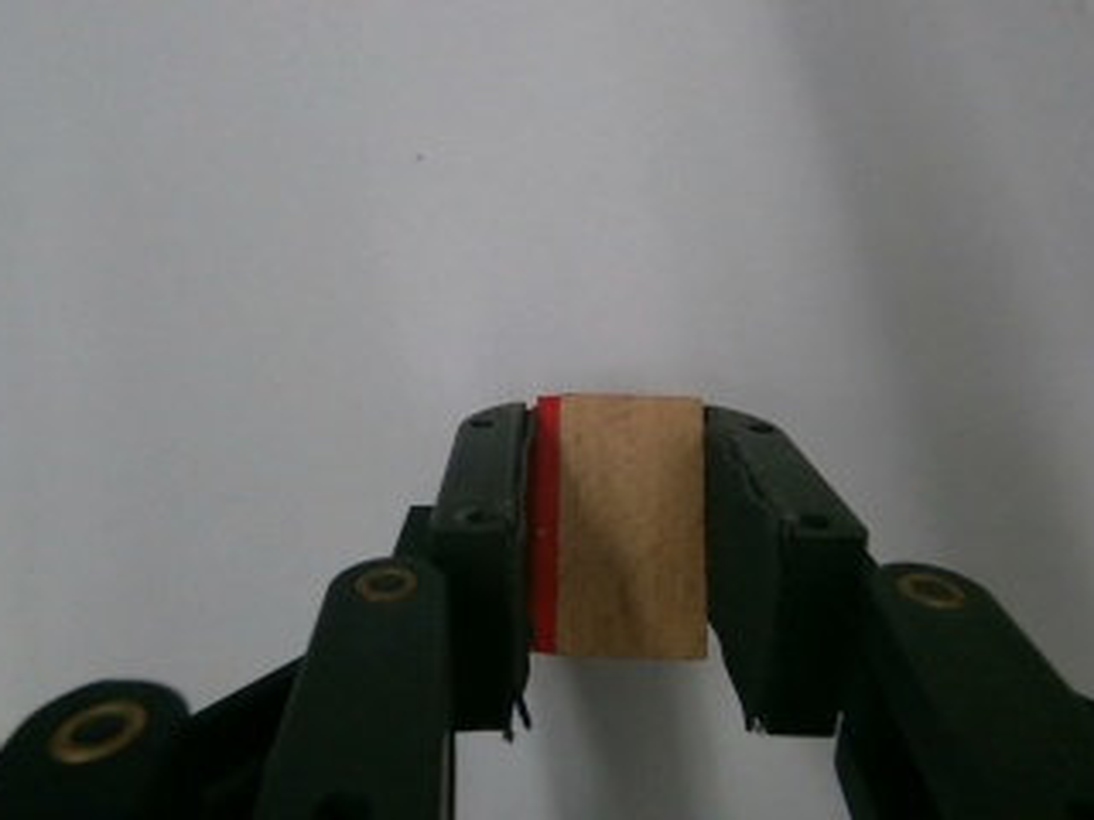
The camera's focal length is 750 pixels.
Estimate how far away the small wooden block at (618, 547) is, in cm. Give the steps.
Physical size: about 2.8 cm
Edges: (618, 394), (618, 657)
Apparent size = 657 - 394 = 263 px
Distance from the camera = focal length * physical size / apparent size = 750 * 2.8 / 263 = 8.0 cm
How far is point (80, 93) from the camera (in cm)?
14.1
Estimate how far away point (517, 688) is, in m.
0.07
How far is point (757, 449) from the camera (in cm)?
7.9
